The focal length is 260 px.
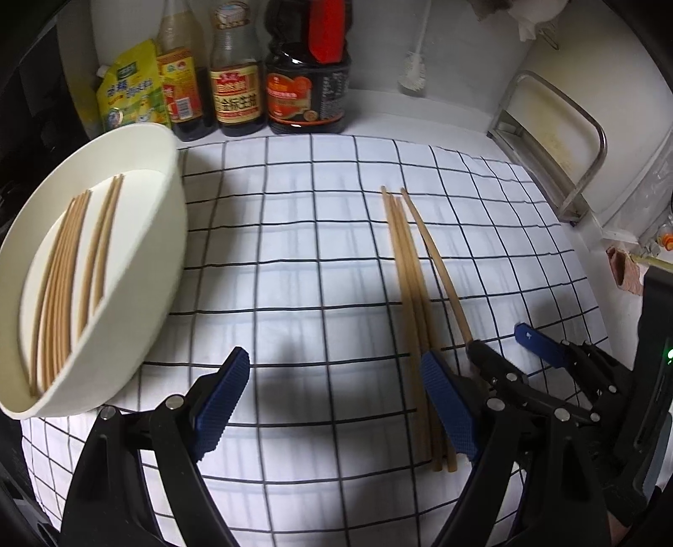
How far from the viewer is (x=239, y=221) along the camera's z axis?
0.691 feet

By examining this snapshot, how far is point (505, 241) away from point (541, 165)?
0.27m

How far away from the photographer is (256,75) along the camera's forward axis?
219mm

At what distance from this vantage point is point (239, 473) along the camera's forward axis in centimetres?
12.1

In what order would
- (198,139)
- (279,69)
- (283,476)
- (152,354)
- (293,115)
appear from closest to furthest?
(283,476), (152,354), (279,69), (293,115), (198,139)

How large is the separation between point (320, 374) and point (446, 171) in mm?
254

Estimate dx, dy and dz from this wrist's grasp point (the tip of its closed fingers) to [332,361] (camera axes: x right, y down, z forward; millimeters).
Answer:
(-2, 17, 33)

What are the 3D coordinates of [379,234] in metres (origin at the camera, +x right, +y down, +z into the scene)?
(0.037, -0.041, 0.216)

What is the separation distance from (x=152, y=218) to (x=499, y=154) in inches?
18.89

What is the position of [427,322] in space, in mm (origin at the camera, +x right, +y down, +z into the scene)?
(68, 29, 181)

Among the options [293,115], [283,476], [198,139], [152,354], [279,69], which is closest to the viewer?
[283,476]

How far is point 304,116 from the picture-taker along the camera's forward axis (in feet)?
0.81

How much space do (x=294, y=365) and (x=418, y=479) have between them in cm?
11.6

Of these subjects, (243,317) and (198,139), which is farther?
(198,139)

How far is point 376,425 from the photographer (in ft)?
0.48

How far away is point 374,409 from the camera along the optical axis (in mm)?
150

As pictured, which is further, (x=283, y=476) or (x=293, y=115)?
(x=293, y=115)

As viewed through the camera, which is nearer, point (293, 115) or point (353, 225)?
point (353, 225)

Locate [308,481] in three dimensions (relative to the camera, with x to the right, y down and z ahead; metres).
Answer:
(-0.017, 0.122, 0.123)

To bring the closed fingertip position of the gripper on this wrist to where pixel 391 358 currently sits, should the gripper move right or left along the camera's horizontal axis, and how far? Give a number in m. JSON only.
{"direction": "right", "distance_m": 0.038}

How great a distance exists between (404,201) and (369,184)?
3.9cm

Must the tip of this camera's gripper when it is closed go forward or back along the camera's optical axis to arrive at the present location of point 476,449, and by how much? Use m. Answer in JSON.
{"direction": "back", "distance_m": 0.074}

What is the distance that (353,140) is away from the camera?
0.25m

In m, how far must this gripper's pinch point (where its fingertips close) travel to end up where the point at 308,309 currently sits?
0.05

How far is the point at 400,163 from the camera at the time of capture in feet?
0.83

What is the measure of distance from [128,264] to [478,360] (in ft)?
0.70

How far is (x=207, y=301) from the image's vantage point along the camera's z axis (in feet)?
0.57
